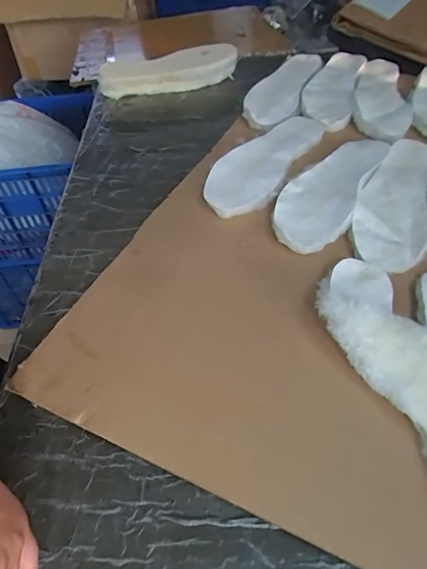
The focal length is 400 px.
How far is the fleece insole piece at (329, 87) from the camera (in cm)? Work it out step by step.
Opposite edges: (348, 53), (326, 131)
True size ≈ 14.1 cm
Size in pixels = √((348 − 326)² + (131 − 53)²) = 81 px
Depth = focal length × true size ÷ size in pixels = 400 × 14.1 ÷ 81 = 69.6 cm
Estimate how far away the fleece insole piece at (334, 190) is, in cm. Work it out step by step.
Opposite edges: (363, 139), (302, 254)
True size ≈ 16.8 cm
Size in pixels = √((363 − 302)² + (254 − 139)²) = 130 px
Depth = focal length × true size ÷ size in pixels = 400 × 16.8 ÷ 130 = 51.7 cm
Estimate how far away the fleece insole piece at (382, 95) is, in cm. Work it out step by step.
Opposite edges: (382, 59), (382, 140)
True size ≈ 13.6 cm
Size in pixels = 140 − 59 = 81 px
Depth = focal length × true size ÷ size in pixels = 400 × 13.6 ÷ 81 = 67.2 cm
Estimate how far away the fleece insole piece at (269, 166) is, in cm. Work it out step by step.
Opposite edges: (209, 206), (321, 124)
True size ≈ 19.6 cm
Size in pixels = √((321 − 209)² + (206 − 124)²) = 139 px
Depth = focal length × true size ÷ size in pixels = 400 × 19.6 ÷ 139 = 56.4 cm
